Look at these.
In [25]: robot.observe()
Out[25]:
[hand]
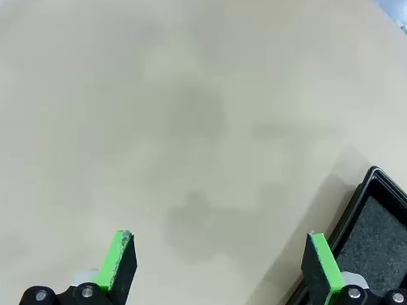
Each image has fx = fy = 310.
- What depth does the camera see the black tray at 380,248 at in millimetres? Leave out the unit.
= 248
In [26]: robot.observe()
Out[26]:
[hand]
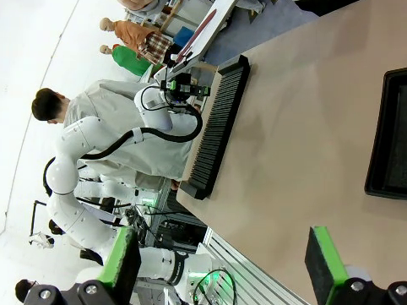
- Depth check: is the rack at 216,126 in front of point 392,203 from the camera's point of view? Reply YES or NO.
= NO
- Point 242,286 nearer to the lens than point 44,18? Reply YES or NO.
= YES
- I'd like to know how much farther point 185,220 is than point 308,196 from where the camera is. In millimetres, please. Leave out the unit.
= 1728
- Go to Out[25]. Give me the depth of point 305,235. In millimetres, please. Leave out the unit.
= 254
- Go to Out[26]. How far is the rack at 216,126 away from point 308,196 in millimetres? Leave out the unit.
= 520
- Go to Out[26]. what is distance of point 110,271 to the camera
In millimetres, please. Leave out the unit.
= 111
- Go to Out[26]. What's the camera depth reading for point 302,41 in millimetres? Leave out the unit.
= 710
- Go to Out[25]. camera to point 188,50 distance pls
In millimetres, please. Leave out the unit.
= 264
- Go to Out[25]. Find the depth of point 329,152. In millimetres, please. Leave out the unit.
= 268
